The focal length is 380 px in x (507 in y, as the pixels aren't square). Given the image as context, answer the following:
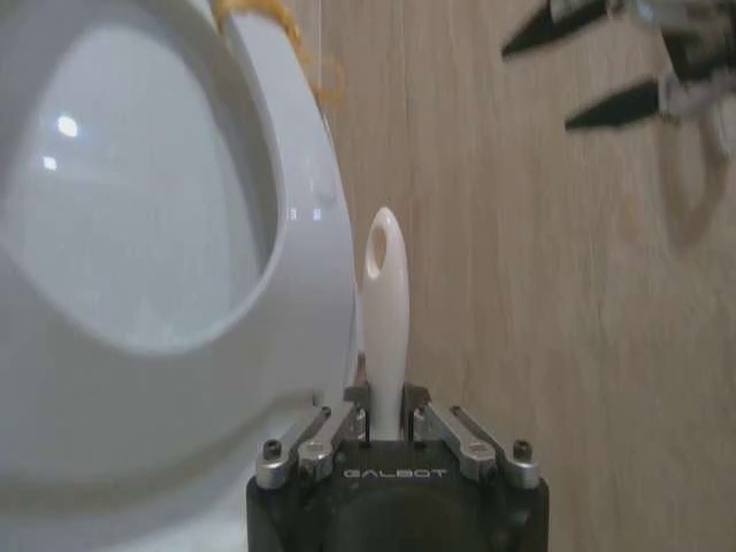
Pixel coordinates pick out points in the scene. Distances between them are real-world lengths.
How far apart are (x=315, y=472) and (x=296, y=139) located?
0.300 m

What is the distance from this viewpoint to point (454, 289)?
2.227 ft

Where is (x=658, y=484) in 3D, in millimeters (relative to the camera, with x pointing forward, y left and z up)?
(462, -363, -195)

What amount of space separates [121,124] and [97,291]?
0.390 ft

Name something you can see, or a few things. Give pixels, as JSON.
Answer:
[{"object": "thin white-handled toilet brush", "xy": [383, 301]}]

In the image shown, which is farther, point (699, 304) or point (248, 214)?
point (699, 304)

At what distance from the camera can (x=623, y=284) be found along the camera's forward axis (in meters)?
0.507

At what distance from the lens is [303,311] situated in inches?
13.22

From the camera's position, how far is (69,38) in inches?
12.00

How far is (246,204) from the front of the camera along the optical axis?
15.57 inches

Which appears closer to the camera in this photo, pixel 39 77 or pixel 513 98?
pixel 39 77

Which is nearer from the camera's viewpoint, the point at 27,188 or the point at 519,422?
the point at 27,188

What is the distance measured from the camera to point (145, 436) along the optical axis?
0.259 m

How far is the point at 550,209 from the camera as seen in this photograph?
58.1 cm

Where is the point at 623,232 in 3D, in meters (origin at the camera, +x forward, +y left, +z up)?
(0.512, -0.353, 0.048)

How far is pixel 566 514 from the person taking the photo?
0.529m

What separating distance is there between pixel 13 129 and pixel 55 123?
0.030 metres

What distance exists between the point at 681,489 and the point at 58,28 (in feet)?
2.404
